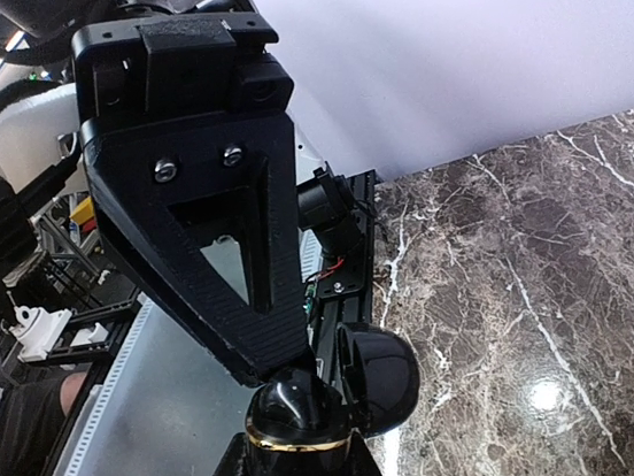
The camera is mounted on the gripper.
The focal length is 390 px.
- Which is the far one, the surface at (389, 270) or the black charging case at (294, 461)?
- The surface at (389, 270) is further.
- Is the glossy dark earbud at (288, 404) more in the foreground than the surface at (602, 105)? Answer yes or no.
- yes
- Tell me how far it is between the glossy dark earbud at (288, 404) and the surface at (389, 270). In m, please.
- Somewhere around 0.470 metres.
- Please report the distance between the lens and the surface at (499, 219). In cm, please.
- About 50.6 centimetres from the camera.
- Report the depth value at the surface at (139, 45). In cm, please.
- About 9.4 centimetres.
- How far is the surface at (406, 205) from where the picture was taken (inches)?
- 24.6 inches.
